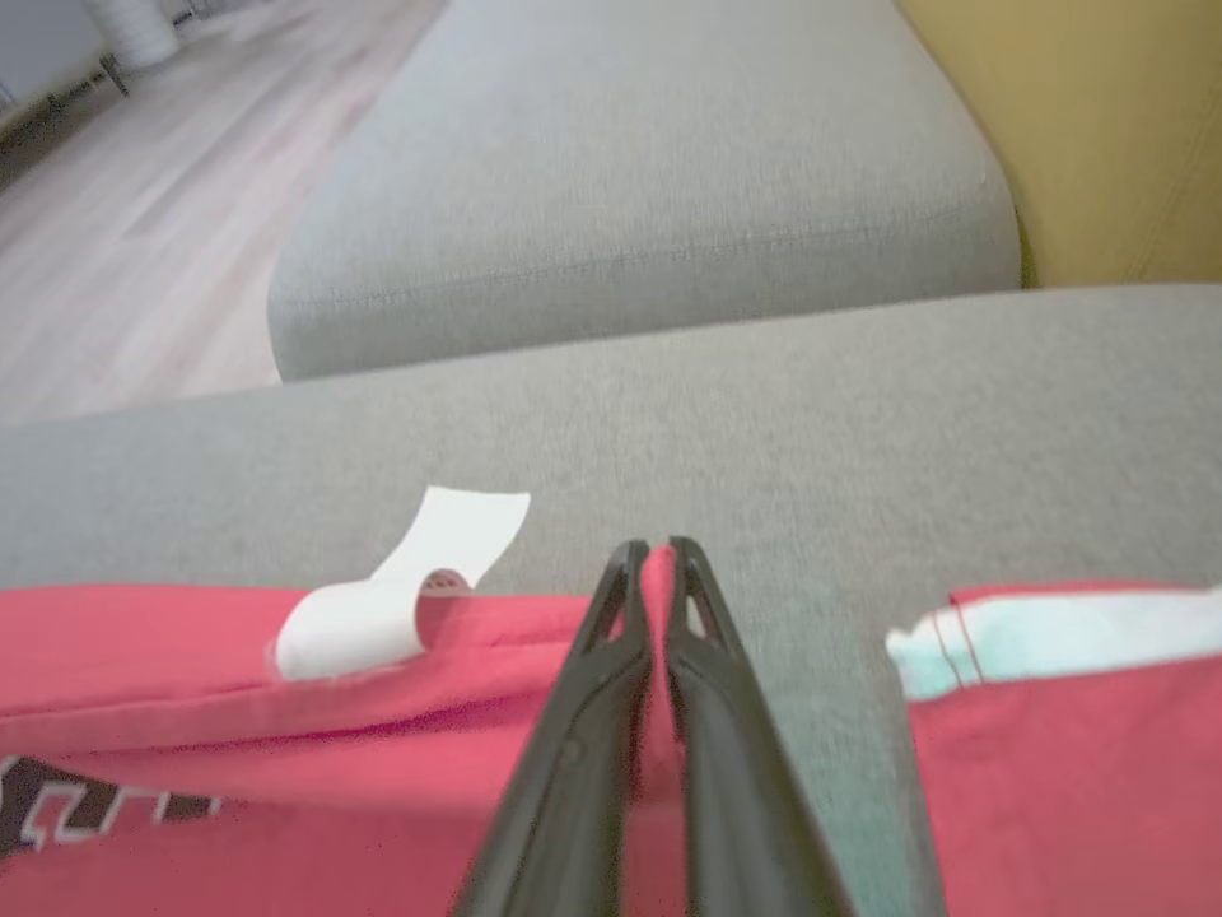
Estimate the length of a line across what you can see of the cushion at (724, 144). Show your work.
Real span ≈ 49.8 cm
Edges: (312, 197), (966, 114)
Span in pixels = √((966 − 312)² + (197 − 114)²) = 659 px
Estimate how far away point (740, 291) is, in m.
0.405
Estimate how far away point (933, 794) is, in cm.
13.0
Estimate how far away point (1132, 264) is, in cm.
36.4
